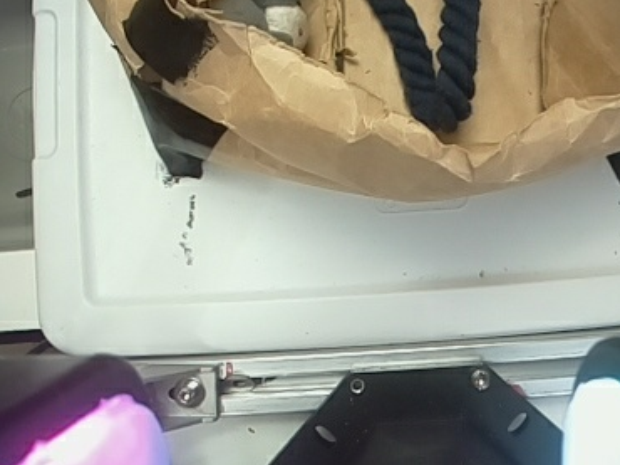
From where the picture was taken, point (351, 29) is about 285 mm away.
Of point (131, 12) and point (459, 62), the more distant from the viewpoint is point (459, 62).
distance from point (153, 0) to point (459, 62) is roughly 148 mm
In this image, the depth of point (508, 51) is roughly 275 mm.
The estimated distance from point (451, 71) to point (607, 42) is 88 mm.
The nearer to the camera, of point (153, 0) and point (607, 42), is point (153, 0).
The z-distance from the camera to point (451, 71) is 259 mm.
